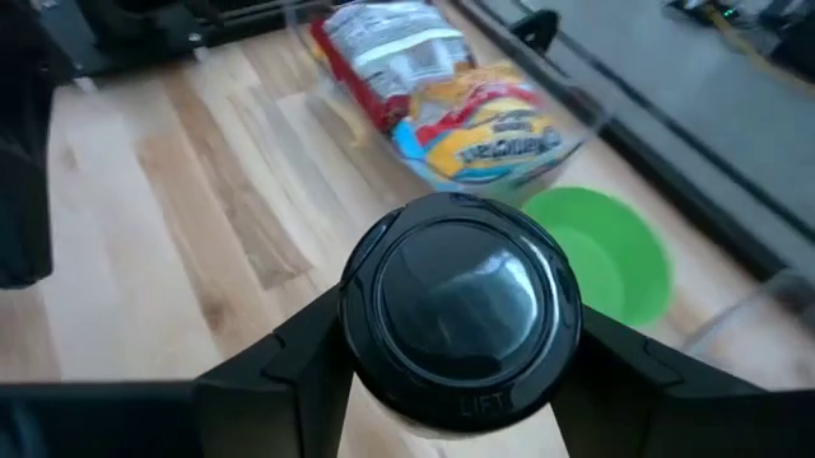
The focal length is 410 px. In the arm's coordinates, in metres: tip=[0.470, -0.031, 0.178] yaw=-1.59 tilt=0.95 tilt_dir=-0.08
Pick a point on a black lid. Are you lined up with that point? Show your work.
Black lid: at (461, 305)
Where the gripper would land if lowered vertically: (447, 300)
Gap right in the image: about -0.003 m
Gap up in the image: about -0.015 m
Image right, in the arm's axes = (cos(yaw), sin(yaw)) = (cos(-1.59), sin(-1.59)) = (-0.019, -1.000)
Image up, in the arm's axes = (-sin(yaw), cos(yaw)) = (1.000, -0.019)
Move = gap right * image right + gap up * image up = -0.003 * (-0.019, -1.000) + (-0.015) * (1.000, -0.019) = (-0.015, 0.003) m
Goal = tip + move = (0.470, -0.031) + (-0.015, 0.003) = (0.455, -0.028) m
Distance to move = sqrt((-0.015)^2 + 0.003^2) = 0.015 m
Lined up (within 0.02 m)? 0.015 < 0.02, so yes
